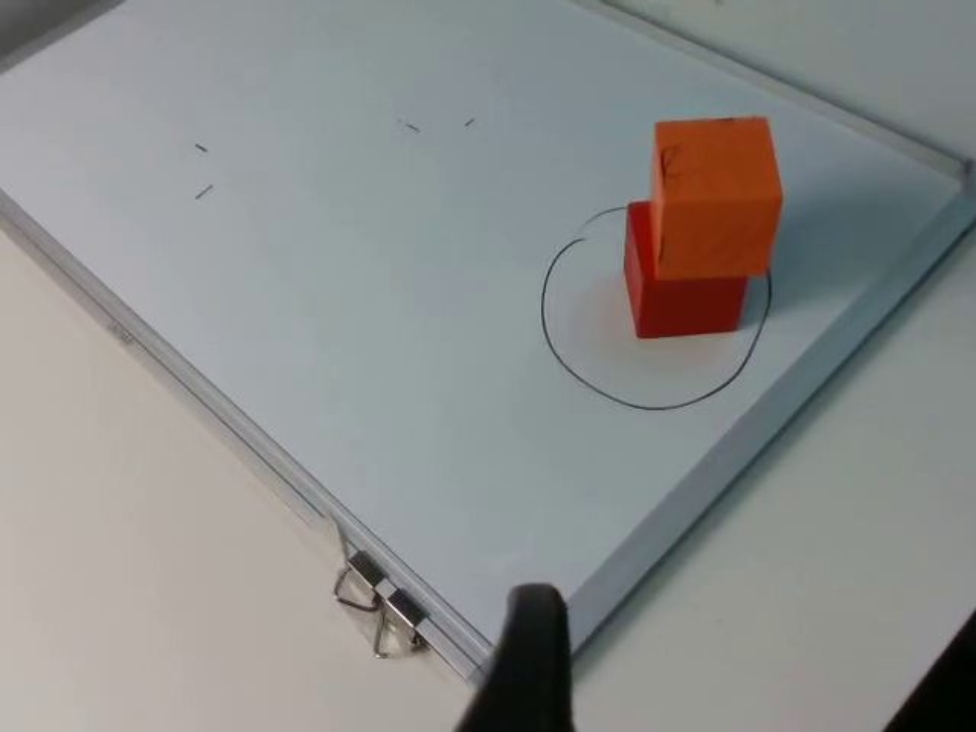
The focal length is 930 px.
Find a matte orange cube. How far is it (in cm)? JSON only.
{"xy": [717, 194], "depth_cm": 39.8}
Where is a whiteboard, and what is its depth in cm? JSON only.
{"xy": [321, 199], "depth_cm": 56.9}
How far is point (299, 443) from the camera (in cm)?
46.9
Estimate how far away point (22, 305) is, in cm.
55.2
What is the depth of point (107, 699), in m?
0.41
